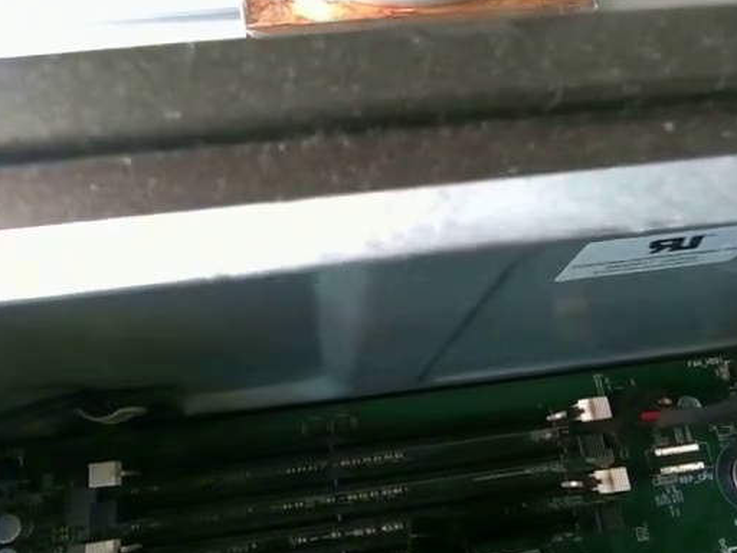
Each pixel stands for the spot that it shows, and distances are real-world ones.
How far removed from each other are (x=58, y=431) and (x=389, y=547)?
0.105m

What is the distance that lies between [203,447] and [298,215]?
0.501ft

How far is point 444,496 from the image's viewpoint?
172 mm

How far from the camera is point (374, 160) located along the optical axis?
41 millimetres

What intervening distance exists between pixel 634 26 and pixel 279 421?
156 millimetres

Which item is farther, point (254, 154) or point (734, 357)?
point (734, 357)

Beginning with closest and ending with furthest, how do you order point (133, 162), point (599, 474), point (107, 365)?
point (133, 162), point (107, 365), point (599, 474)

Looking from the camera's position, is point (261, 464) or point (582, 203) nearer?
point (582, 203)

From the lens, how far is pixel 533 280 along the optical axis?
0.092m

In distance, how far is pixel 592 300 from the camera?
0.361 ft

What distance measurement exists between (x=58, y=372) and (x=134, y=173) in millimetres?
104

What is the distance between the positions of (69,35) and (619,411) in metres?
0.263

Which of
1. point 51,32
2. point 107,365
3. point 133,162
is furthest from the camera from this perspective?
point 51,32

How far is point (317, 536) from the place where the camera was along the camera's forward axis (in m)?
0.166

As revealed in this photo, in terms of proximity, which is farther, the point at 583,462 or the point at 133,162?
the point at 583,462

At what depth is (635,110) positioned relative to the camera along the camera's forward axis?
4.4 cm

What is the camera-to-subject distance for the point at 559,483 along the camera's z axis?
0.572 ft

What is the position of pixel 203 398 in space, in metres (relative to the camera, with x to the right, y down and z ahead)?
(-0.048, 0.035, 0.164)

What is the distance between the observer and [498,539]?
169 mm

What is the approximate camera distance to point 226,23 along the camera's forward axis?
0.835 ft

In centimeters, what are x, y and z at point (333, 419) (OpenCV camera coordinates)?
(-1.1, 4.5, 17.9)

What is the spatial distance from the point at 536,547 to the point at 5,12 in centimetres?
29.9

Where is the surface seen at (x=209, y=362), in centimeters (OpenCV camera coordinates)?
(-3.7, 2.0, 13.2)
